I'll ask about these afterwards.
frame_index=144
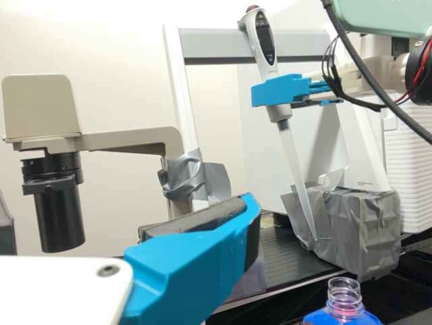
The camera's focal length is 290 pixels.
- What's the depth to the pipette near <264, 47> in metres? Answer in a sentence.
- The distance between the lens and the pipette near <264, 47> is 0.413 m.
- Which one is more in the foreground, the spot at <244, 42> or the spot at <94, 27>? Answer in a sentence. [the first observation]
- For the spot at <244, 42> versus the spot at <94, 27>, closer to the camera is the spot at <244, 42>.
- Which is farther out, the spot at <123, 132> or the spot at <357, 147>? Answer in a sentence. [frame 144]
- Comparing the spot at <357, 147> and the spot at <123, 132>, the more distant object is the spot at <357, 147>.
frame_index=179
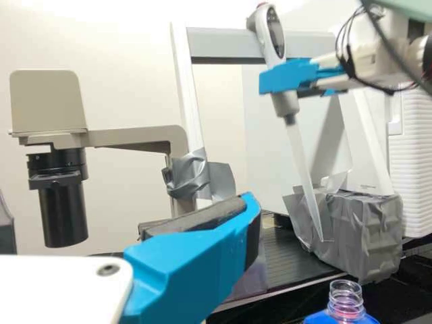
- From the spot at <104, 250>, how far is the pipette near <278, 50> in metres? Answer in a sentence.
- The vector from the spot at <104, 250> to the pipette near <278, 50> has a length of 0.984 m.
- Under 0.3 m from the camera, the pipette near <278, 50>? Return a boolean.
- false
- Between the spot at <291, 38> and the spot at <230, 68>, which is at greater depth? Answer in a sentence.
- Of the two, the spot at <291, 38> and the spot at <230, 68>, the farther is the spot at <230, 68>.
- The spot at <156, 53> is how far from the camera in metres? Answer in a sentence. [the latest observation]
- The distance from the camera to the spot at <156, 53> is 1.108 m.
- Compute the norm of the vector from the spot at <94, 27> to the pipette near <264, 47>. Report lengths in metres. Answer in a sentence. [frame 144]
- From the spot at <94, 27> to the pipette near <264, 47> it is 0.867 m.
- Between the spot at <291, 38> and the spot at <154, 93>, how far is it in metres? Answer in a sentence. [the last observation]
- A straight line from the spot at <154, 93> to the spot at <291, 38> would be 0.743 m long.
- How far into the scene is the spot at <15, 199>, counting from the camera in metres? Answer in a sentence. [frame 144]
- The camera sees the spot at <15, 199> at a depth of 1.000 m.
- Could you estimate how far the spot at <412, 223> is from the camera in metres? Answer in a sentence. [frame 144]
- The distance from the camera to the spot at <412, 223> comes out to 0.455 m.
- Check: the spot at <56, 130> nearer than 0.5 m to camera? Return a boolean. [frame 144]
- true
